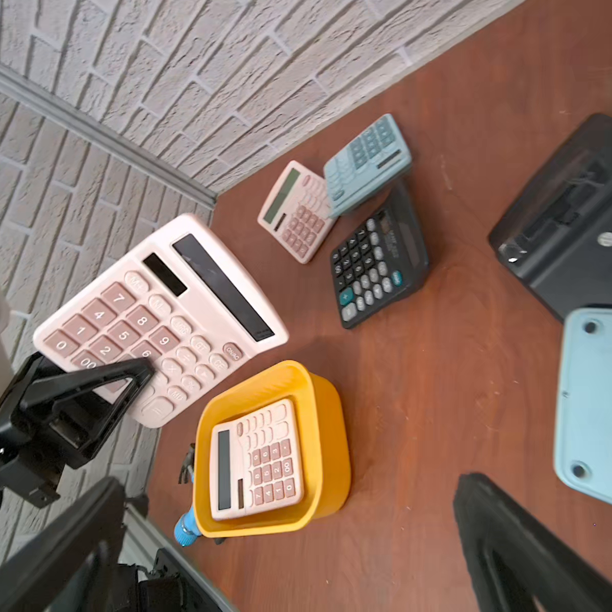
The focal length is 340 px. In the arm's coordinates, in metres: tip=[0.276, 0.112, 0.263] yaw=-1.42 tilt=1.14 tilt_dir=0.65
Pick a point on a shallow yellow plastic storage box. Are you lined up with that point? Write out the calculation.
Shallow yellow plastic storage box: pixel (281, 381)
Going straight down, the gripper lands at: (547, 490)
Offset right in the picture: about -0.253 m
Offset up in the picture: about 0.113 m
Picture right, in the arm's axes = (cos(yaw), sin(yaw)) = (cos(-1.42), sin(-1.42)) = (0.150, -0.989)
Picture up, in the arm's axes = (-sin(yaw), cos(yaw)) = (0.989, 0.150)
Move = offset right * picture right + offset up * picture up = -0.253 * (0.150, -0.989) + 0.113 * (0.989, 0.150) = (0.074, 0.267) m
Goal = tip + move = (0.276, 0.112) + (0.074, 0.267) = (0.350, 0.379) m
Distance to move = sqrt(0.074^2 + 0.267^2) = 0.277 m
Lined up (within 0.02 m)? 0.277 >= 0.02, so no
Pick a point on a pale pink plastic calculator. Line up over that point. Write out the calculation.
Pale pink plastic calculator: pixel (176, 307)
Going straight down, the gripper lands at: (547, 490)
Offset right in the picture: about -0.171 m
Offset up in the picture: about 0.122 m
Picture right, in the arm's axes = (cos(yaw), sin(yaw)) = (cos(-1.42), sin(-1.42)) = (0.150, -0.989)
Picture up, in the arm's axes = (-sin(yaw), cos(yaw)) = (0.989, 0.150)
Move = offset right * picture right + offset up * picture up = -0.171 * (0.150, -0.989) + 0.122 * (0.989, 0.150) = (0.095, 0.187) m
Goal = tip + move = (0.276, 0.112) + (0.095, 0.187) = (0.371, 0.299) m
Distance to move = sqrt(0.095^2 + 0.187^2) = 0.210 m
Lined up to begin with (within 0.02 m)? 0.210 >= 0.02, so no
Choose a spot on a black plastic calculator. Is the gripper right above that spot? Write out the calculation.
Black plastic calculator: pixel (380, 262)
Going straight down, the gripper lands at: (547, 490)
Offset right in the picture: about -0.103 m
Offset up in the picture: about 0.222 m
Picture right, in the arm's axes = (cos(yaw), sin(yaw)) = (cos(-1.42), sin(-1.42)) = (0.150, -0.989)
Picture up, in the arm's axes = (-sin(yaw), cos(yaw)) = (0.989, 0.150)
Move = offset right * picture right + offset up * picture up = -0.103 * (0.150, -0.989) + 0.222 * (0.989, 0.150) = (0.204, 0.135) m
Goal = tip + move = (0.276, 0.112) + (0.204, 0.135) = (0.480, 0.247) m
Distance to move = sqrt(0.204^2 + 0.135^2) = 0.245 m
Lined up (within 0.02 m)? 0.245 >= 0.02, so no
